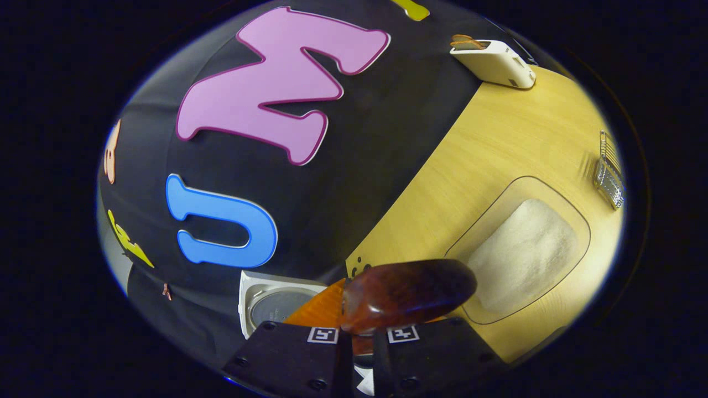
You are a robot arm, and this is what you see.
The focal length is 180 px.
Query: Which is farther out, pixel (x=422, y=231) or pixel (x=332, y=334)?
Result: pixel (x=422, y=231)
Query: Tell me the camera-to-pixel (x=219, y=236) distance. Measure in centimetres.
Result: 34.9
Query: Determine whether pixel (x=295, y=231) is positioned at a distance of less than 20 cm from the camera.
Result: No
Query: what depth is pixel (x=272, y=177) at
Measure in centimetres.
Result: 32.7
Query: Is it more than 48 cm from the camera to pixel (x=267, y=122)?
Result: No
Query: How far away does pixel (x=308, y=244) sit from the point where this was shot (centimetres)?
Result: 51.0
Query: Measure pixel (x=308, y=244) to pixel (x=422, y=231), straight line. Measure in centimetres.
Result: 33.6
